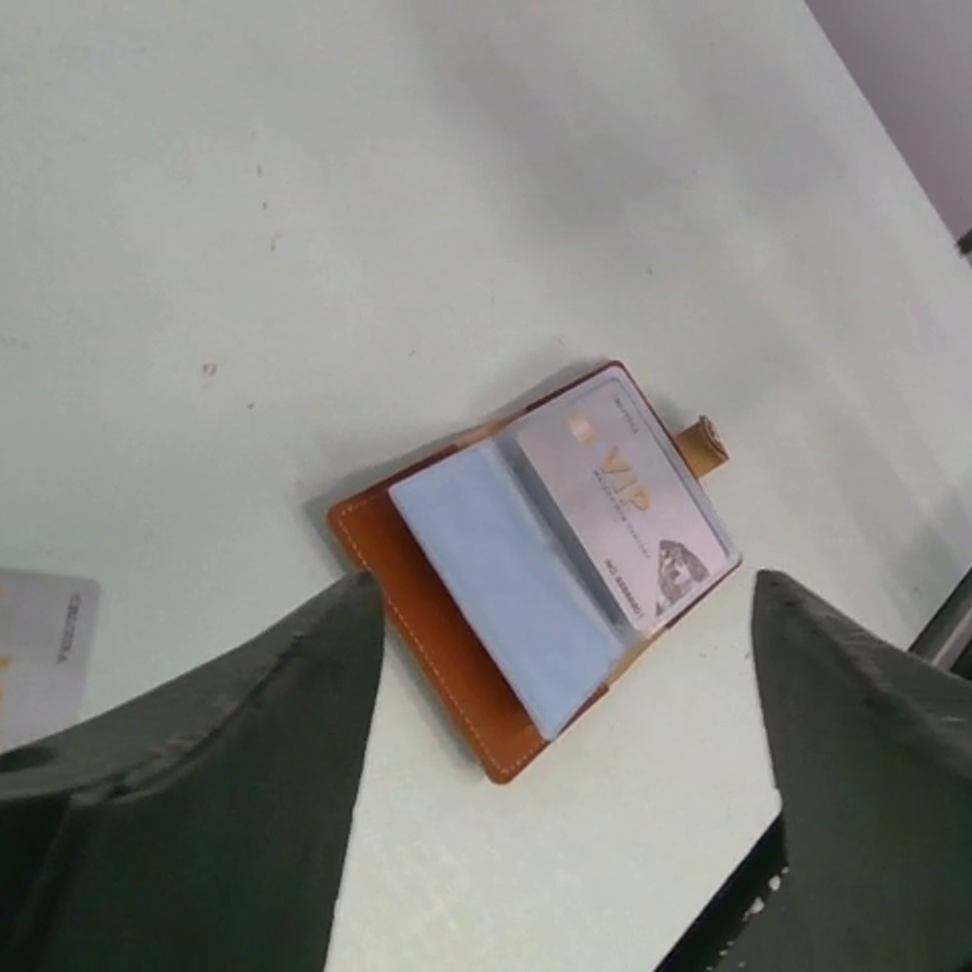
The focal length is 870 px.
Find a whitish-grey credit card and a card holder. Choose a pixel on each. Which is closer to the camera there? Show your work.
Whitish-grey credit card: pixel (592, 440), depth: about 33.2 cm
Card holder: pixel (365, 521), depth: about 27.9 cm
Comparison: 27.9 < 33.2
Closer to the camera: card holder
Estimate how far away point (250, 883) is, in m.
0.088
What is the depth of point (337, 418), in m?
0.299
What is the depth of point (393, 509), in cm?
28.6
